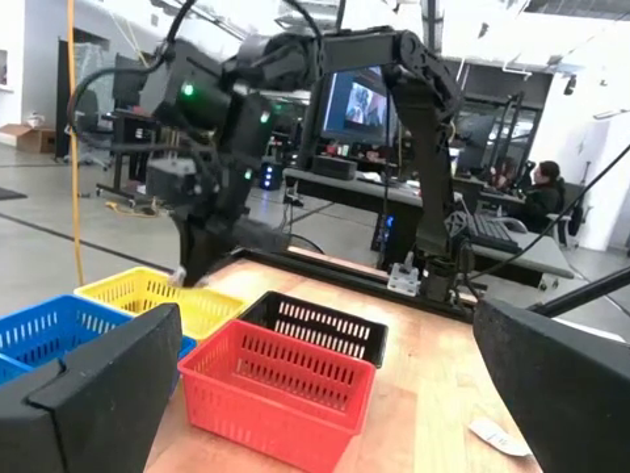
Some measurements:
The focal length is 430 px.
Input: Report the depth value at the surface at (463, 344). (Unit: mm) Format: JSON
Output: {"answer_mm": 640}
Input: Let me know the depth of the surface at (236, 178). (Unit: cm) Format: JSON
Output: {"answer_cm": 41.6}
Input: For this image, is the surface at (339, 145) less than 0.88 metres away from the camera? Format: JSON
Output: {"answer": false}
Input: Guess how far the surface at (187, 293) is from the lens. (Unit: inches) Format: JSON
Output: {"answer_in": 19.5}
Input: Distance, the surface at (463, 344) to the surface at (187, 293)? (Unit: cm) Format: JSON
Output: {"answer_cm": 40.8}
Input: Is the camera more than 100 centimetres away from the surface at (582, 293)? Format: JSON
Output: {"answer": false}
